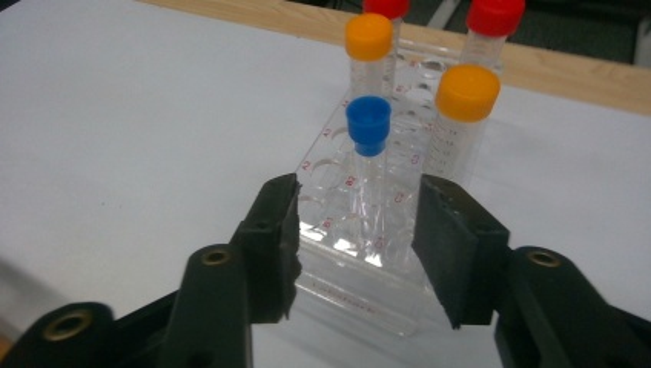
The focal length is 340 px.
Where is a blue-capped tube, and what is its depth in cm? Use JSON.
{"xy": [369, 131], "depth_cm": 12.1}
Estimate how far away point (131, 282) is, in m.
0.21
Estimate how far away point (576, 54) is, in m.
1.27
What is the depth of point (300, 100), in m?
0.30
